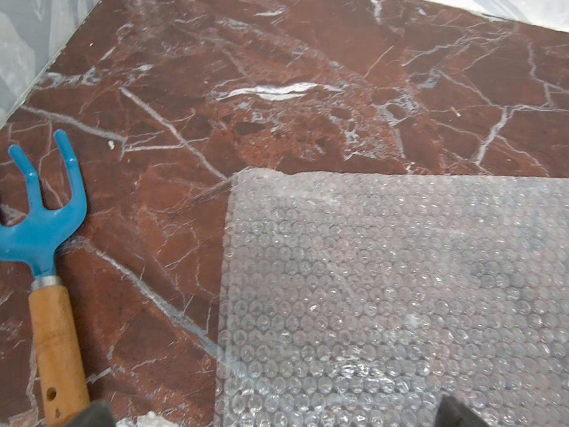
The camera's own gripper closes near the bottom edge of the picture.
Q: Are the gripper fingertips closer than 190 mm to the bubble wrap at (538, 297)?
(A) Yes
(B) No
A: B
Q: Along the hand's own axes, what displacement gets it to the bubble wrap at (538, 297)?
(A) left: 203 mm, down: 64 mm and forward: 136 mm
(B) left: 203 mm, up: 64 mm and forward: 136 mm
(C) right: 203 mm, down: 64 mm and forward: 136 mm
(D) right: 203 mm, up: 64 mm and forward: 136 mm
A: C
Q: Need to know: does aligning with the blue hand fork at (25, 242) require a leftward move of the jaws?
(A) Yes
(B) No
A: A
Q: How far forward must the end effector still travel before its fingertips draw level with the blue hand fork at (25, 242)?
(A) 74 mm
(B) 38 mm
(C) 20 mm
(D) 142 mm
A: D
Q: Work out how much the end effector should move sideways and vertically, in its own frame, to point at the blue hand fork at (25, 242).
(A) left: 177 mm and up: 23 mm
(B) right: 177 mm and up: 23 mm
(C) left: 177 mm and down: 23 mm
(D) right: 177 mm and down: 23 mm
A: C
